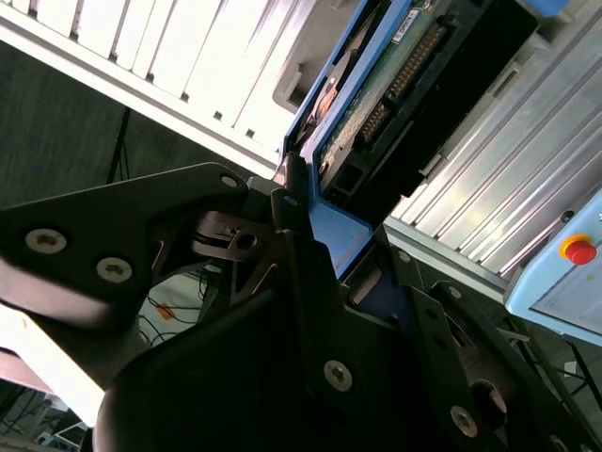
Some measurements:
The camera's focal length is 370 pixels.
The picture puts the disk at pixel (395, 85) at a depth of 11.5 cm.
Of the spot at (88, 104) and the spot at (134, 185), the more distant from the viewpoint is the spot at (88, 104).
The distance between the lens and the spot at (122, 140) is 112.5 cm.
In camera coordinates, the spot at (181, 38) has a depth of 37.2 cm.
